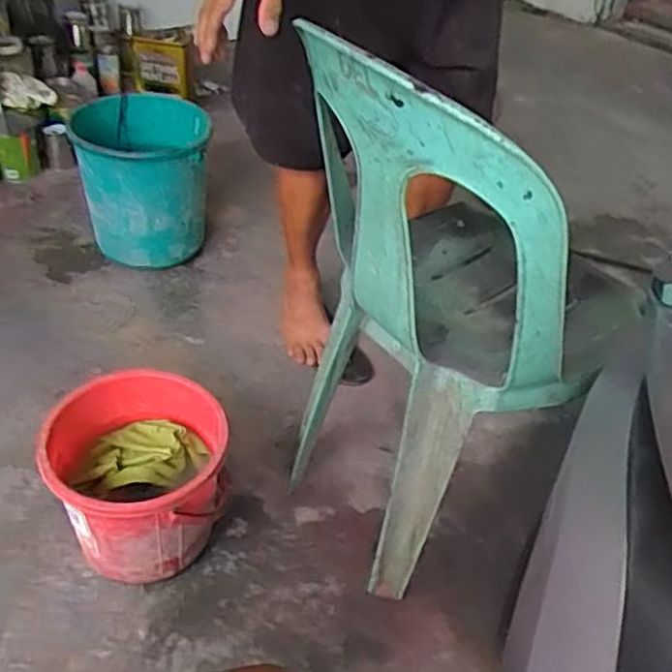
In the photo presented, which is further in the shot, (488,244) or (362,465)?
(362,465)

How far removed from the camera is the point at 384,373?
143.2 cm

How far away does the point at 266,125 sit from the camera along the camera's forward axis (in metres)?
1.183

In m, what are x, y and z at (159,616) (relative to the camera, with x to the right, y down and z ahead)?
(-0.249, 0.396, 1.015)

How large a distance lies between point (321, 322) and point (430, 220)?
40.9cm

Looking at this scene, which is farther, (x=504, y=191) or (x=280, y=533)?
(x=280, y=533)

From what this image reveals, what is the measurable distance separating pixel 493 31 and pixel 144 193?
772 mm

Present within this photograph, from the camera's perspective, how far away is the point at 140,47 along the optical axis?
7.164 ft

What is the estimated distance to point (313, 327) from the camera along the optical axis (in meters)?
1.449

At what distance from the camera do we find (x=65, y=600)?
1.025m

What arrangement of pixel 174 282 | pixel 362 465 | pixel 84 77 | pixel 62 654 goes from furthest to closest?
pixel 84 77 > pixel 174 282 > pixel 362 465 > pixel 62 654

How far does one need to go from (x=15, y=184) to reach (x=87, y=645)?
4.288ft

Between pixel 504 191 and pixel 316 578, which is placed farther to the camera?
pixel 316 578

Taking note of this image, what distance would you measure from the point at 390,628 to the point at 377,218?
1.990ft

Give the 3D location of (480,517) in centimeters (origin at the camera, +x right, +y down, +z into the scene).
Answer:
(23.8, 29.8, 118.0)

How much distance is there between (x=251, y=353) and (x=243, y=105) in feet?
1.612

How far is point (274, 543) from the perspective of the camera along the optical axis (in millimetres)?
1122

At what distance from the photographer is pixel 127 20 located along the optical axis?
2.312m

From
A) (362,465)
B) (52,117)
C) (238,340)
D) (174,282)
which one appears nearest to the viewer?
(362,465)

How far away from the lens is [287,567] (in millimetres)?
1093

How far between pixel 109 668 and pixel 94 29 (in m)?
2.064

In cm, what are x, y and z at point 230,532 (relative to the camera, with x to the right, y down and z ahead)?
(-16.5, 30.8, 112.8)

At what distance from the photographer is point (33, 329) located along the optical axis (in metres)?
1.450
